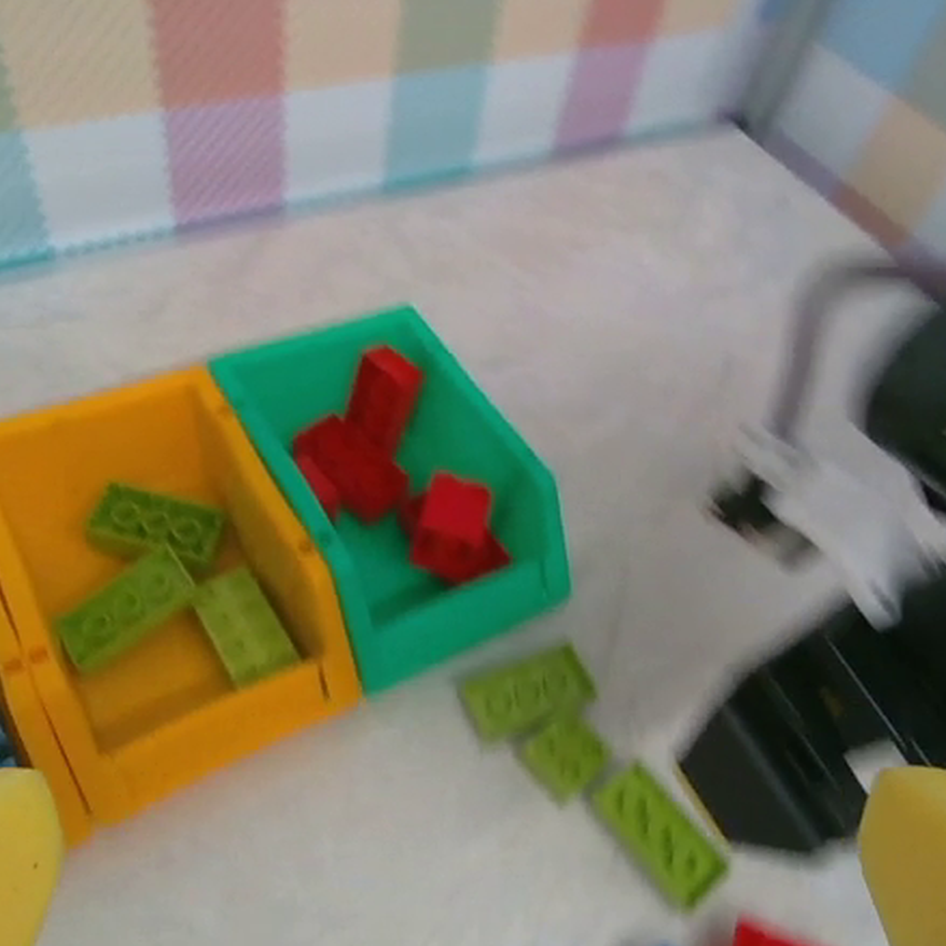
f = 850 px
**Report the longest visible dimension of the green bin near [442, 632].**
approx. 18.5 cm

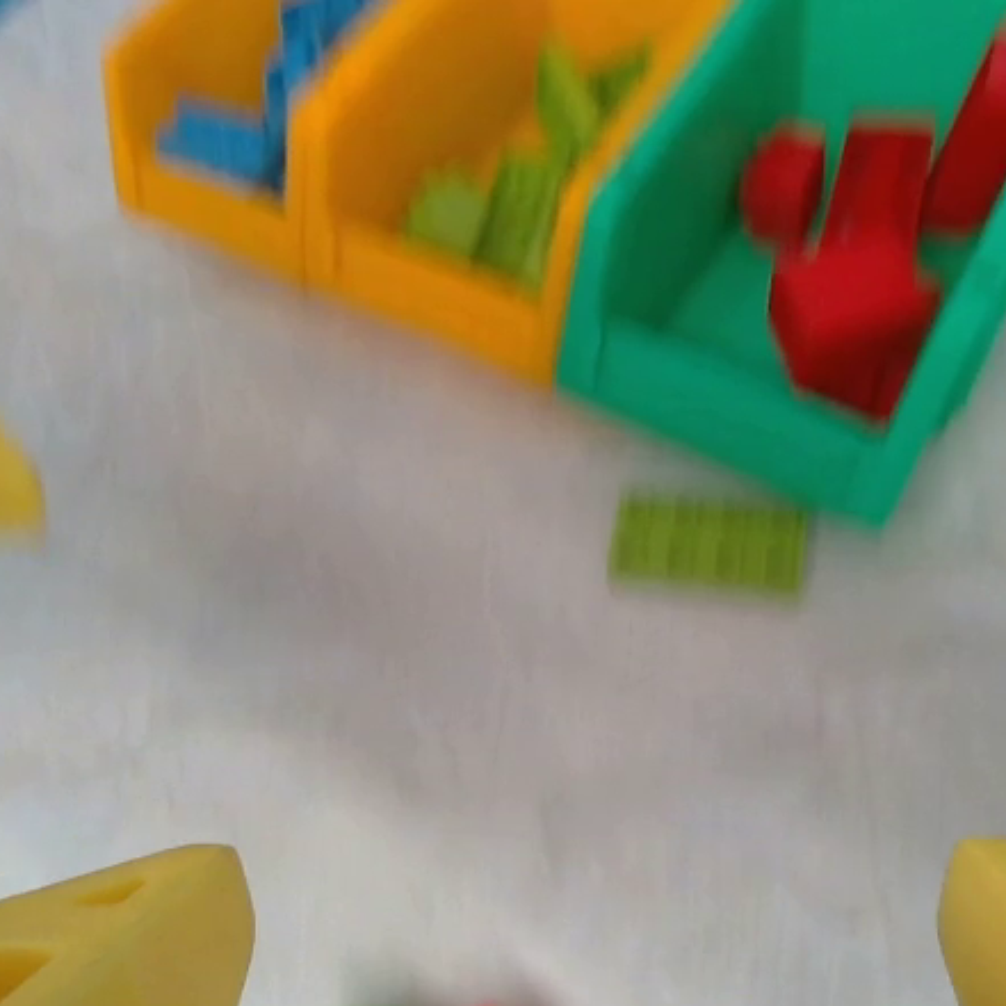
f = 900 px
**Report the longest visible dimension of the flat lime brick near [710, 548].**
approx. 6.5 cm

